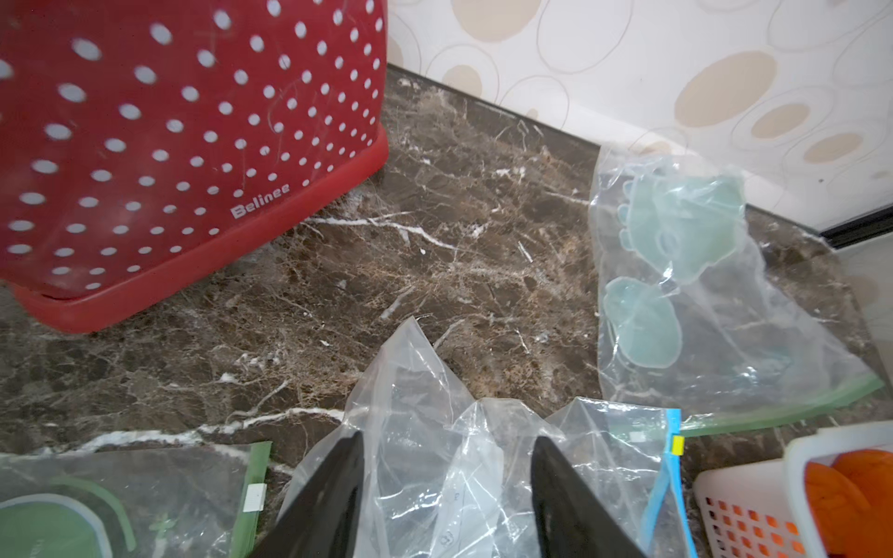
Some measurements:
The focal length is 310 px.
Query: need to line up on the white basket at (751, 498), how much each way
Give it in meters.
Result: right by 0.246, then down by 0.170
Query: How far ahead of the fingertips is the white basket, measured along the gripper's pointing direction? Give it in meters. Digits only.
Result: 0.084
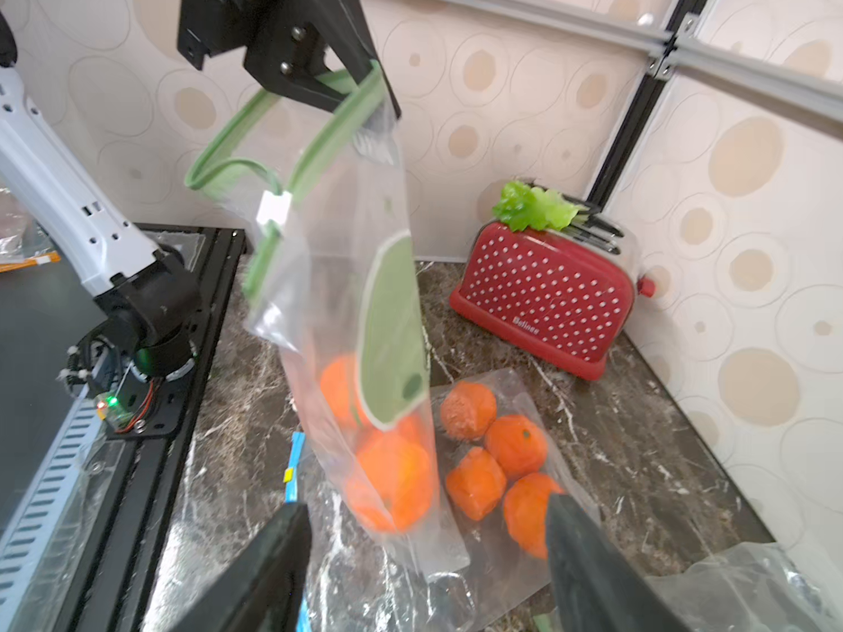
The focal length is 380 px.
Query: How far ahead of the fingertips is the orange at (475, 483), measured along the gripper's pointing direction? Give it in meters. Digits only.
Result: 0.221
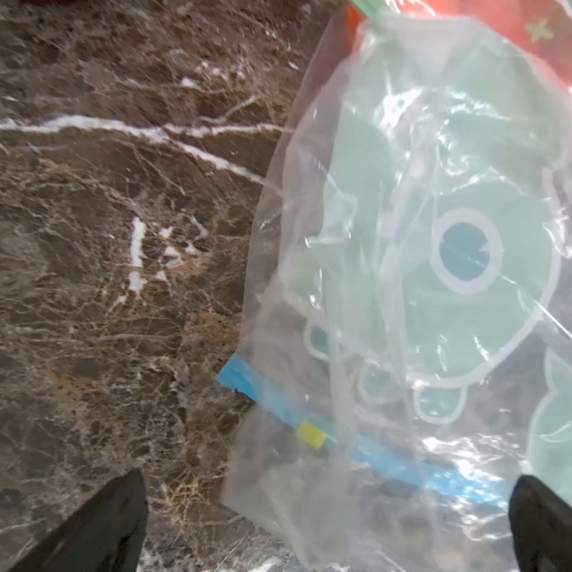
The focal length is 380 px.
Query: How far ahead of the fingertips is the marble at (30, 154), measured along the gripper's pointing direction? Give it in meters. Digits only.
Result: 0.145
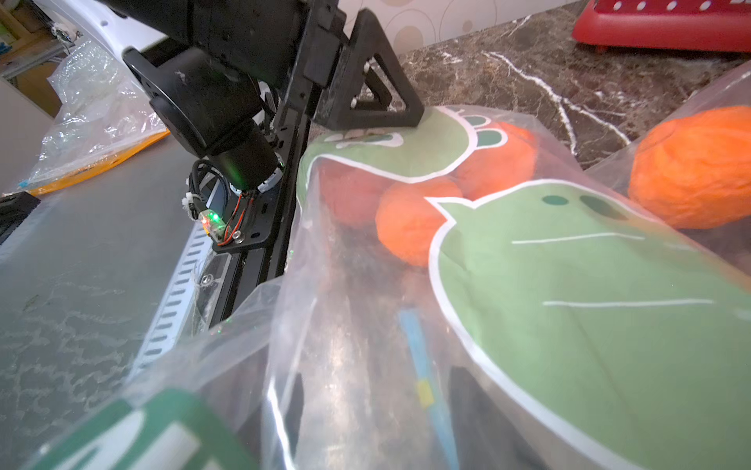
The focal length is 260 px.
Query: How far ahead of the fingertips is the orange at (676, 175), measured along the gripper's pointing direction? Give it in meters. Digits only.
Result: 0.097
